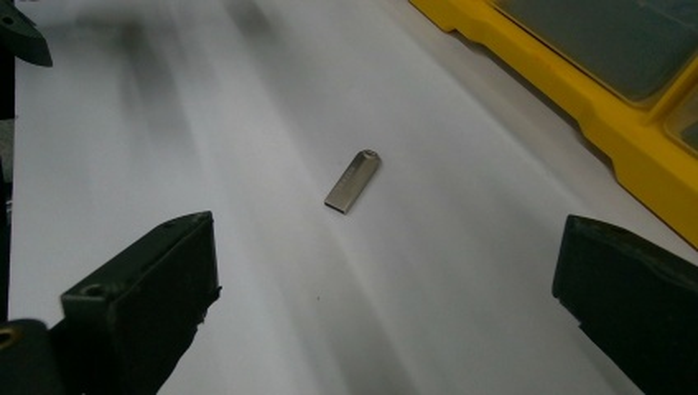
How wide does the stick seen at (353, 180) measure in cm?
I'd estimate 1.4 cm.
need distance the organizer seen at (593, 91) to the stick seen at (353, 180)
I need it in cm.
Straight line: 12.5 cm.
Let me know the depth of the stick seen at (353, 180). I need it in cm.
It's 18.4 cm away.
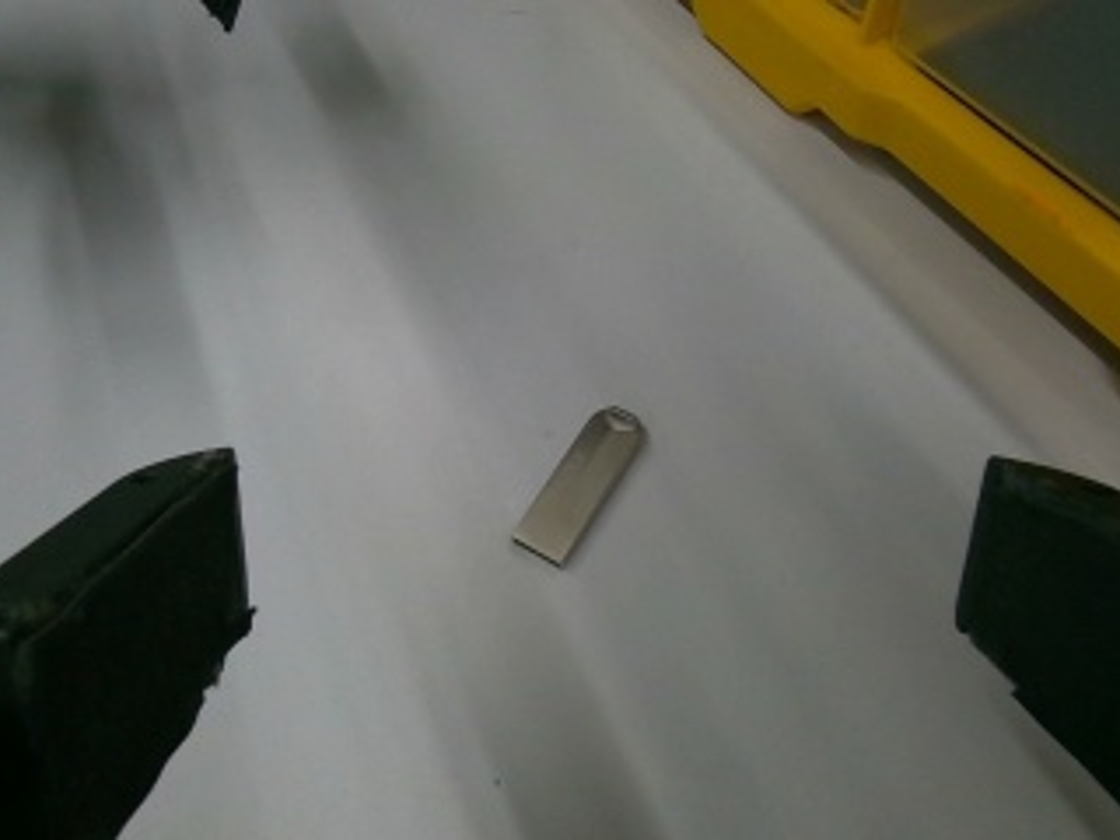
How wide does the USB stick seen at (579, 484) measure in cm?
I'd estimate 1.2 cm.
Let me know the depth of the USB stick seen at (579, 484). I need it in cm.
It's 16.6 cm away.
